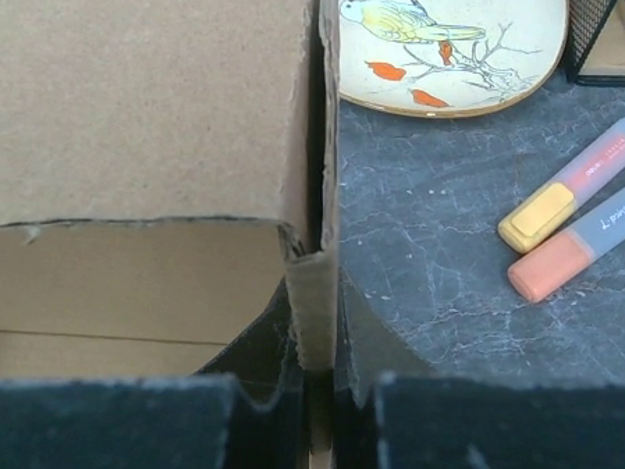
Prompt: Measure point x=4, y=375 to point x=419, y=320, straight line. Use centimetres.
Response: 20.1 cm

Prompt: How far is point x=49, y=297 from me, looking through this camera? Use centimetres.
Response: 21.1 cm

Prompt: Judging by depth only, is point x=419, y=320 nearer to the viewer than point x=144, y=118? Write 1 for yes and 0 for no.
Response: 0

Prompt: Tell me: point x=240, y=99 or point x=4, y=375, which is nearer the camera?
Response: Point x=240, y=99

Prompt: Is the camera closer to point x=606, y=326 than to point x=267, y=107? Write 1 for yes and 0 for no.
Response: 0

